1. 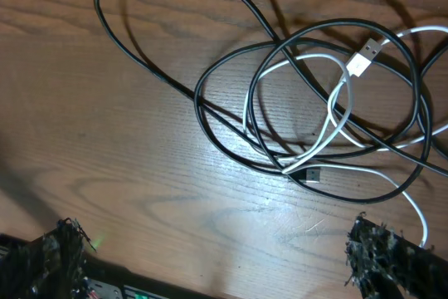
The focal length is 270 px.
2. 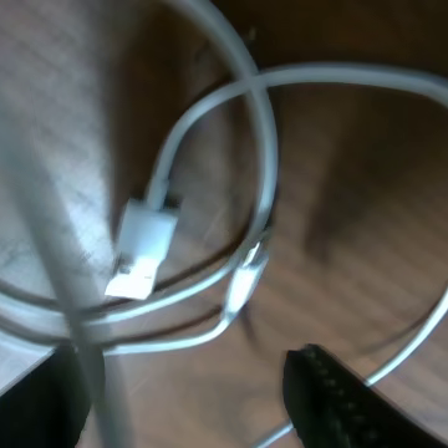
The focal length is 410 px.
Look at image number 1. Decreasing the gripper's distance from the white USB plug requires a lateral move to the right.
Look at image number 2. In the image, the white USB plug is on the left.
